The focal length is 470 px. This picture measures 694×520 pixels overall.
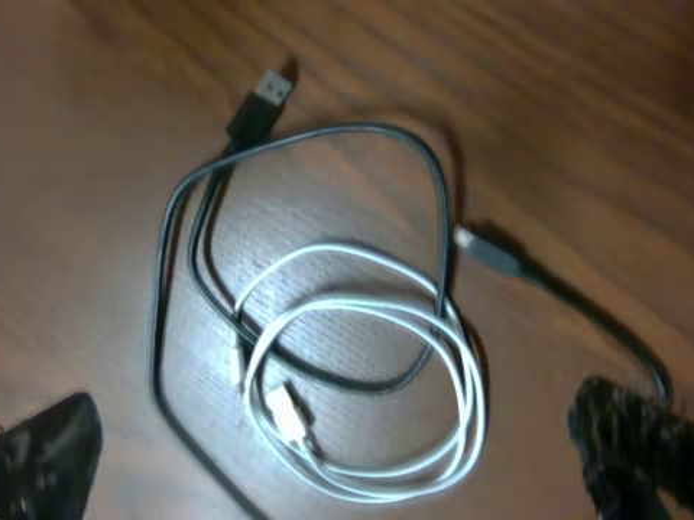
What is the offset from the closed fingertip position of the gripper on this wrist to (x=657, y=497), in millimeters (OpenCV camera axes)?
(58, 7, -12)

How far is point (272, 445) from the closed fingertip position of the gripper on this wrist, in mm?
164

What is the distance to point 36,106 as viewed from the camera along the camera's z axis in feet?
0.752

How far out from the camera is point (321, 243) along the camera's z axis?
214 millimetres

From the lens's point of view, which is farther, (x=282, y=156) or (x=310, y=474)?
(x=310, y=474)

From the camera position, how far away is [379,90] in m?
0.194

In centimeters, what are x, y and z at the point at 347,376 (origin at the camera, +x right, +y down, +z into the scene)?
(0.0, 5.6, 22.6)

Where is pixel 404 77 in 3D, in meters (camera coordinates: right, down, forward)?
(0.023, -0.074, 0.191)

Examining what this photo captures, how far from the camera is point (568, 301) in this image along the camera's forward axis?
196 millimetres

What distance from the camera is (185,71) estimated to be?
0.209 meters

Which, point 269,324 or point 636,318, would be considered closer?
point 636,318

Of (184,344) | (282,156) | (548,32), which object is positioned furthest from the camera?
(184,344)

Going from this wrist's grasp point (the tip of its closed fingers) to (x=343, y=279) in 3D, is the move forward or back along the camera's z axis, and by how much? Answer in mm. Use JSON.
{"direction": "forward", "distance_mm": 121}

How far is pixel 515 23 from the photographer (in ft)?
0.587

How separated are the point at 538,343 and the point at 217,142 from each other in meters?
0.168

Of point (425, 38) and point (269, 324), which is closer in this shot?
point (425, 38)

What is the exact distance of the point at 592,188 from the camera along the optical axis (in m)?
0.186

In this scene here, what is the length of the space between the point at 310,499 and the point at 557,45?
9.40 inches

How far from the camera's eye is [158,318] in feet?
0.785

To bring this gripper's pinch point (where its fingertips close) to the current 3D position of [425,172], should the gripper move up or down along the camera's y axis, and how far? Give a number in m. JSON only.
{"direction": "up", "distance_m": 0.071}

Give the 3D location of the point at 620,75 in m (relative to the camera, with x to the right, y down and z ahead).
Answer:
(0.101, -0.068, 0.176)

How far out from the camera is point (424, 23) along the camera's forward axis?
7.28 inches

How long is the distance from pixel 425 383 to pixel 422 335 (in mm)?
24

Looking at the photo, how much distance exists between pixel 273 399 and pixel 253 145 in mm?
126

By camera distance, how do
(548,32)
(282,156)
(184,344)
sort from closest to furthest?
(548,32) < (282,156) < (184,344)

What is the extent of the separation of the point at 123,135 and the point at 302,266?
4.30 inches

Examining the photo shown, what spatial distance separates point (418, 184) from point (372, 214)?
0.024 meters
